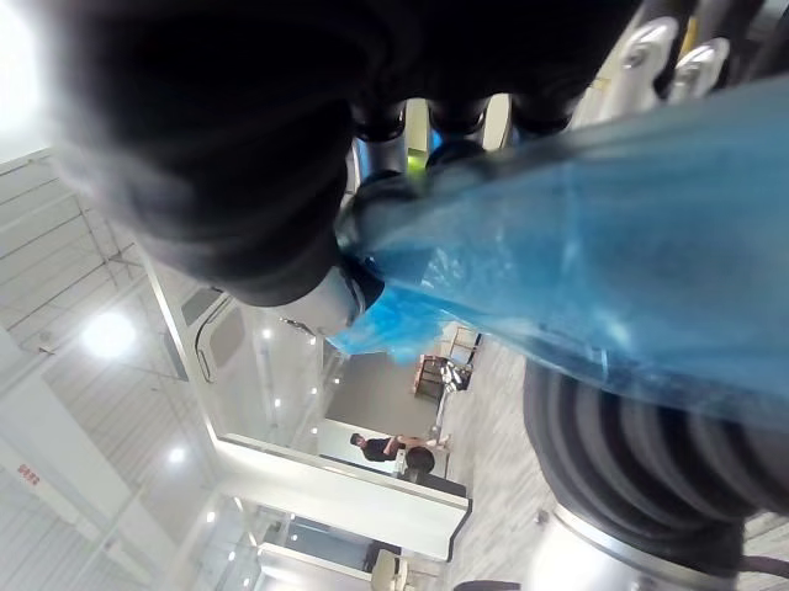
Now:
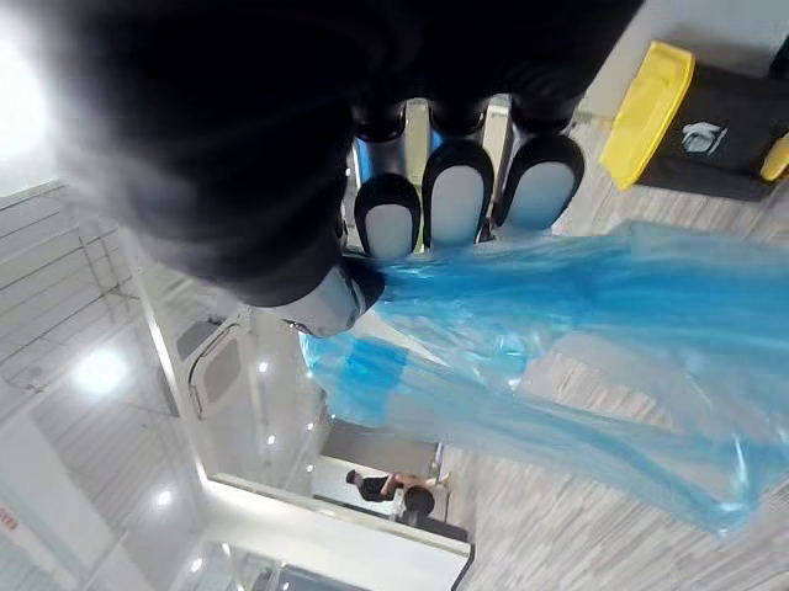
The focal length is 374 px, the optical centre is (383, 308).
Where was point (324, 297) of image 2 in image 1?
on the gripper
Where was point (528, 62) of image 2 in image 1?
on the gripper
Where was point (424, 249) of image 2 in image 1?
moved
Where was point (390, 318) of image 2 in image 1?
hidden
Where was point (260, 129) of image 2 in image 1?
on the gripper
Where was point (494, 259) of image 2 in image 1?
moved
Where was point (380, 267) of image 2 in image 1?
moved
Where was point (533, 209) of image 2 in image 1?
moved
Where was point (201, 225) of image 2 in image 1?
on the gripper
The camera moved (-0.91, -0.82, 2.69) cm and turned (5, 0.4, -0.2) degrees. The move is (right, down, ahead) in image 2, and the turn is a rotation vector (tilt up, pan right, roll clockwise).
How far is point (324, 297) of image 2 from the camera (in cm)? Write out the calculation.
Same point in image 1: it moves with the camera, so can't triangulate
Depth by eye ~ 9.4 cm
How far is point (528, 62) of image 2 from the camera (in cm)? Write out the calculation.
Same point in image 1: it moves with the camera, so can't triangulate
Depth by eye ~ 6.6 cm
